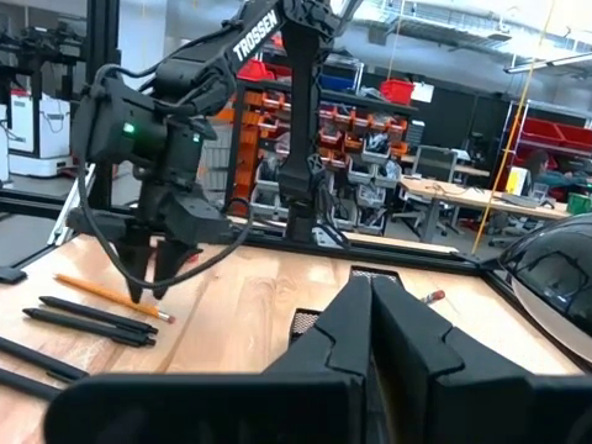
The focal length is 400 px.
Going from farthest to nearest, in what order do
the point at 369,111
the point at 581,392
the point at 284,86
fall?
the point at 284,86 > the point at 369,111 > the point at 581,392

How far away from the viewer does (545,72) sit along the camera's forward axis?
14.095ft

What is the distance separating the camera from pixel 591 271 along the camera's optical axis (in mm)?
231

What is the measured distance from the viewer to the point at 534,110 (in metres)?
4.205

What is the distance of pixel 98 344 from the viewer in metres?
0.407

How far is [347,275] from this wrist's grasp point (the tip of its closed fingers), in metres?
0.569

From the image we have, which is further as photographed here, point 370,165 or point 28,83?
point 28,83

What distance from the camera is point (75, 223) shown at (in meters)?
0.392

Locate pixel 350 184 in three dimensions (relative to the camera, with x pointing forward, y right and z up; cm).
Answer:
(229.2, 32.1, 21.7)

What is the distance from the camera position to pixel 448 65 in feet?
14.186

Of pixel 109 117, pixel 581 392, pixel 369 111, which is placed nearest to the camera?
pixel 581 392

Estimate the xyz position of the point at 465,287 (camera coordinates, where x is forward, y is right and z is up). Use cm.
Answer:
(68.7, 30.3, -11.7)

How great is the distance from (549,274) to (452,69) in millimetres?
4714

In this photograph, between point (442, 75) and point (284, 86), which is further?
point (442, 75)

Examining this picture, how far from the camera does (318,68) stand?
633 mm

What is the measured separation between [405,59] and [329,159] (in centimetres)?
274.5

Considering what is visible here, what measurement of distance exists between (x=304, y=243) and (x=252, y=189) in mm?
1936

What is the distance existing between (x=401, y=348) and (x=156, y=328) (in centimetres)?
41.2

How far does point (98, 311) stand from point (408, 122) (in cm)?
207.4

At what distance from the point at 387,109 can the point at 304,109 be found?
1.687 meters

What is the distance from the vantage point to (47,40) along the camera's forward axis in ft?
10.394

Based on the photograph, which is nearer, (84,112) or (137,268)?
(84,112)

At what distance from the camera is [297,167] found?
0.689m

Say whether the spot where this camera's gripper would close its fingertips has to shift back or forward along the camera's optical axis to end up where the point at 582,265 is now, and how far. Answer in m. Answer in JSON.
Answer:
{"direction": "forward", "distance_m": 0.127}

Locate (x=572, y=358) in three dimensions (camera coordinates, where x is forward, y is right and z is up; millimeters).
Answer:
(504, 373, -184)

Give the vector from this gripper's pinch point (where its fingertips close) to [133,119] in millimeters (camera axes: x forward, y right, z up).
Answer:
(278, -170, 115)

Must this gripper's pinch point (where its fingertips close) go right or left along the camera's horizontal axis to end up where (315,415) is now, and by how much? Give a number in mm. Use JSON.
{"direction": "left", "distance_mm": 18}
